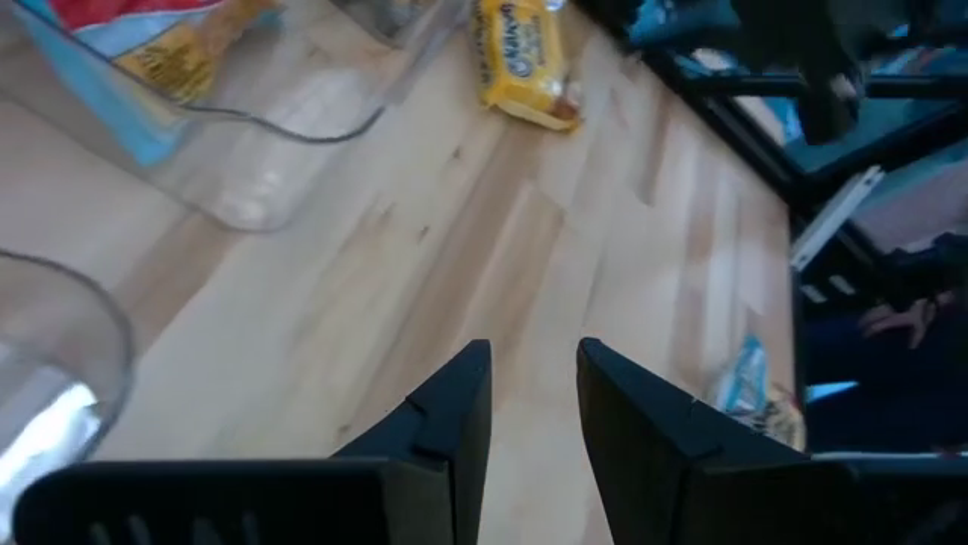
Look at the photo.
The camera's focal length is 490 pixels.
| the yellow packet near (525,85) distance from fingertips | 32.8 centimetres. |
